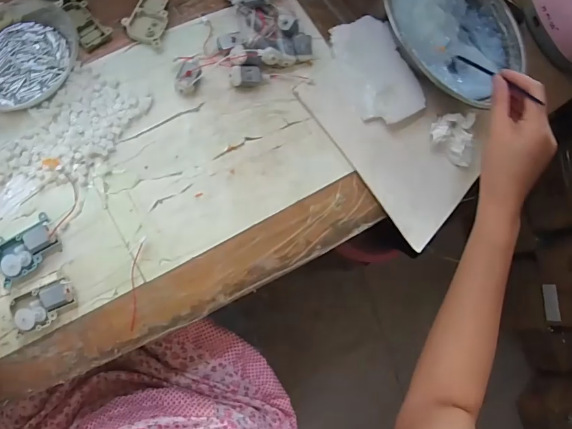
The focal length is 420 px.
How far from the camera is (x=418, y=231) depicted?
433mm

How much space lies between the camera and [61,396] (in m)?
0.409

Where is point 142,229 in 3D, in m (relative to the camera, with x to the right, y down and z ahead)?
(-0.122, 0.012, 0.346)

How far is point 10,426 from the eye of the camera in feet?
1.213

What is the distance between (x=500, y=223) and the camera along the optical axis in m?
0.342

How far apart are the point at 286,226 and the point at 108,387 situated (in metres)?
0.285

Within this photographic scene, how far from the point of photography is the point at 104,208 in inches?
13.23

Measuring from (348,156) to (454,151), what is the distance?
13.8 cm

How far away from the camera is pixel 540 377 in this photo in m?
1.385

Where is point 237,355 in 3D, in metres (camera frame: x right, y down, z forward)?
(-0.053, 0.166, 0.480)

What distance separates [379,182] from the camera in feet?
1.410

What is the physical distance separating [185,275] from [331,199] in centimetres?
15.7

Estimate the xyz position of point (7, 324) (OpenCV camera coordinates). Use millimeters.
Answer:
(-232, 93, 293)

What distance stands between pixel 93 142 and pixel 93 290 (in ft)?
0.422

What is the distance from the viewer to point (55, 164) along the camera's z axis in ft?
1.055

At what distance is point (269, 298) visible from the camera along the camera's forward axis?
1.078m
